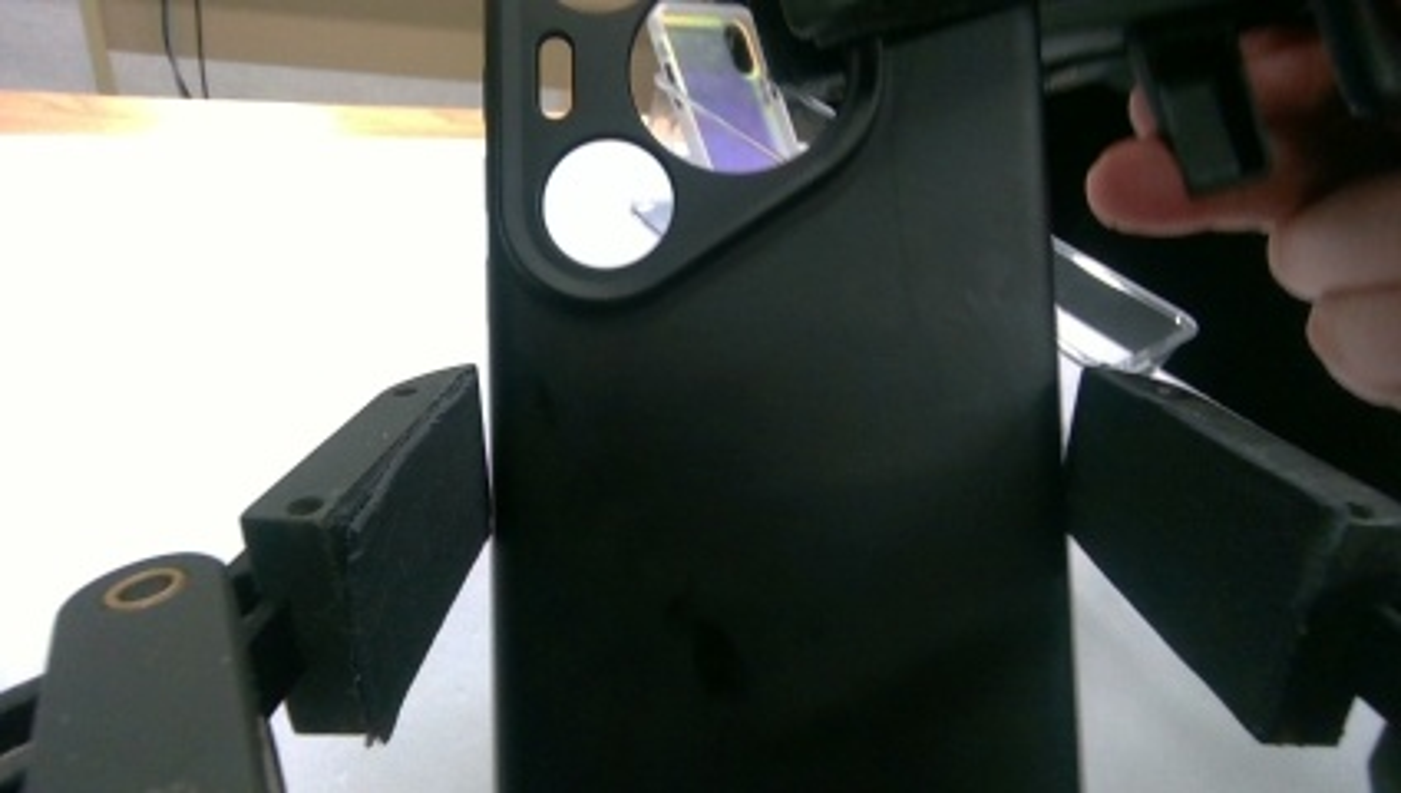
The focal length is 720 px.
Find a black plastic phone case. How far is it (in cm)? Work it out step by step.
Location: (784, 609)
Edge pixels: (494, 400), (1056, 392)
Size in the image = √((1056 - 494)² + (400 - 392)²) = 562 px
Real size ≈ 7.0 cm
Depth = focal length × real size / size in the image = 720 × 7.0 / 562 = 9.0 cm
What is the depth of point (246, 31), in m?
1.324
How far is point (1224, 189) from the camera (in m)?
0.128
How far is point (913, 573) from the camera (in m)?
0.085
